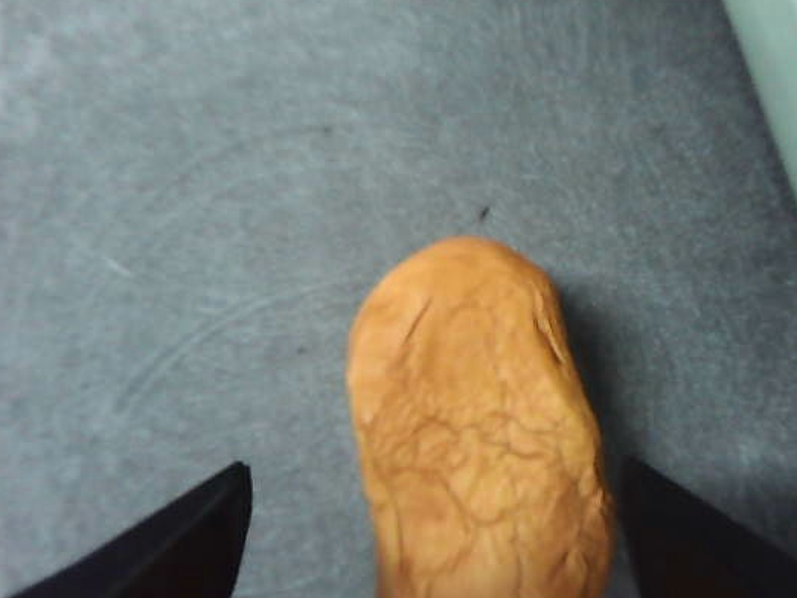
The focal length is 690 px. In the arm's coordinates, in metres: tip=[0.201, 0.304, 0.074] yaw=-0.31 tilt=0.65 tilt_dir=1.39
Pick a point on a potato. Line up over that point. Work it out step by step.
Potato: pixel (476, 458)
Going straight down, the gripper lands at: (440, 483)
Offset right in the picture ≈ 0.006 m
Offset up in the picture ≈ 0.004 m
Picture right, in the arm's axes = (cos(yaw), sin(yaw)) = (cos(-0.31), sin(-0.31)) = (0.952, -0.305)
Picture up, in the arm's axes = (-sin(yaw), cos(yaw)) = (0.305, 0.952)
Move = offset right × picture right + offset up × picture up = 0.006 × (0.952, -0.305) + 0.004 × (0.305, 0.952) = (0.007, 0.002) m
Goal = tip + move = (0.201, 0.304) + (0.007, 0.002) = (0.208, 0.306) m
Distance to move = √(0.007² + 0.002²) = 0.007 m
Lined up before the move (within 0.02 m)? 0.007 < 0.02, so yes
